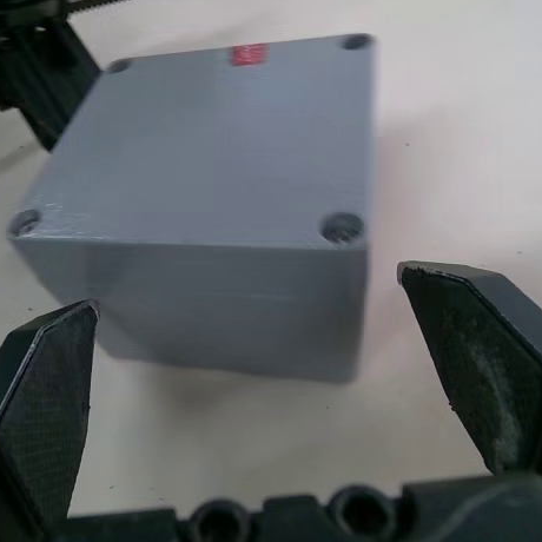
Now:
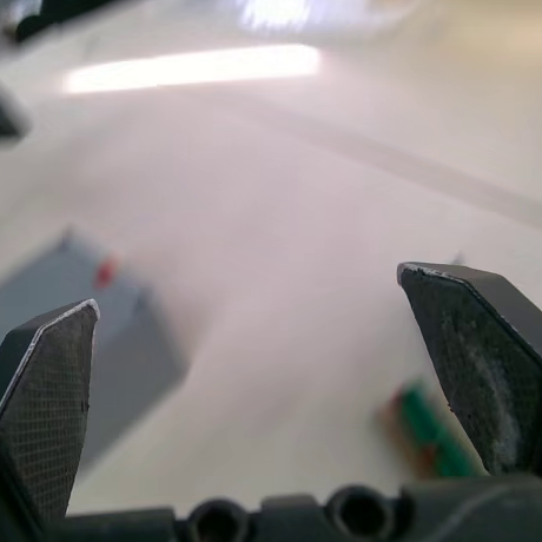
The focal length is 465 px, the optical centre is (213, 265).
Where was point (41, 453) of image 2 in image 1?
on the gripper
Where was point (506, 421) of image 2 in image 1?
on the gripper
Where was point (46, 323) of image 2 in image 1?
on the gripper
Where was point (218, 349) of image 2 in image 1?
hidden
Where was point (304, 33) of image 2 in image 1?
out of view
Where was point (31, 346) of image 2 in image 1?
on the gripper
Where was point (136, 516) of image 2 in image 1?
on the gripper
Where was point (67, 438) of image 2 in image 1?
on the gripper
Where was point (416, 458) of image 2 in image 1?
out of view
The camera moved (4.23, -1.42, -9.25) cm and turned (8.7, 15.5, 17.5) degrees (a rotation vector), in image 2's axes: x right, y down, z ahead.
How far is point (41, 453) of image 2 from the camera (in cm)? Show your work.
Same point in image 1: it moves with the camera, so can't triangulate
Estimated depth ≈ 7.0 cm
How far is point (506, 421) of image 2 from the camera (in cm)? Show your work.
Same point in image 1: it moves with the camera, so can't triangulate
Estimated depth ≈ 6.8 cm
